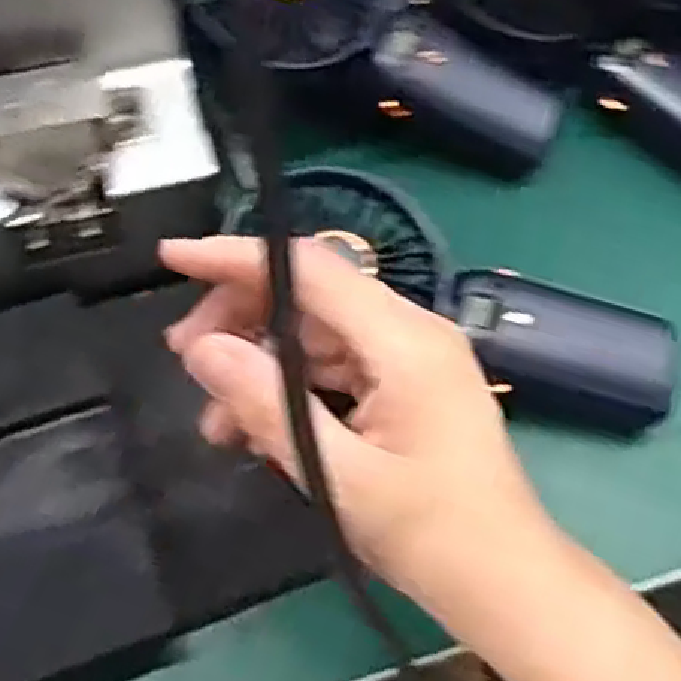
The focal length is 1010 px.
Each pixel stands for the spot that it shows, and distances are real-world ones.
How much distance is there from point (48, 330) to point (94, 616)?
0.355ft

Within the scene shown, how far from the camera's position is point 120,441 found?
1.272ft

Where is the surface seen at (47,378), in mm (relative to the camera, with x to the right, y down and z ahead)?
(-112, 14, 392)

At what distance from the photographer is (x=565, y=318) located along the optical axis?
0.401 m

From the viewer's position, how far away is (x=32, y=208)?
1.209 ft

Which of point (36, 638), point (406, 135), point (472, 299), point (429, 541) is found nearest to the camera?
point (429, 541)

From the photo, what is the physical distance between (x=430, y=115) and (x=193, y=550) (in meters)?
0.212

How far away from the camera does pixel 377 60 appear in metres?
0.437

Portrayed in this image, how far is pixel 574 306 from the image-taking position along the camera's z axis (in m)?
0.406

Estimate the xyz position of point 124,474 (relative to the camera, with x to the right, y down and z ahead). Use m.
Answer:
(-0.080, 0.048, 0.385)

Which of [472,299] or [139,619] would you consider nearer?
[139,619]

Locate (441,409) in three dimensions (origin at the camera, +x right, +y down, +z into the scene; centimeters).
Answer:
(2.9, 1.9, 30.2)

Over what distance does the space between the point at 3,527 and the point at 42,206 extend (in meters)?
0.116

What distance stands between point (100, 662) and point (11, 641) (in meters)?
0.030

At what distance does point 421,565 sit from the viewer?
0.291m

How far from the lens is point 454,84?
1.461 feet

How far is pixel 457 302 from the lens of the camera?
39.7 cm

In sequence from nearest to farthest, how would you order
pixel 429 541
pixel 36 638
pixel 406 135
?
pixel 429 541, pixel 36 638, pixel 406 135

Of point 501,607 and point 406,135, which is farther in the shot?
point 406,135

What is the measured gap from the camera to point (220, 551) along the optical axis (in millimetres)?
371

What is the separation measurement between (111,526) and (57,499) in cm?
2.3

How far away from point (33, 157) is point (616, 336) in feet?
0.762

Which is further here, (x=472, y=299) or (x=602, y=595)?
(x=472, y=299)
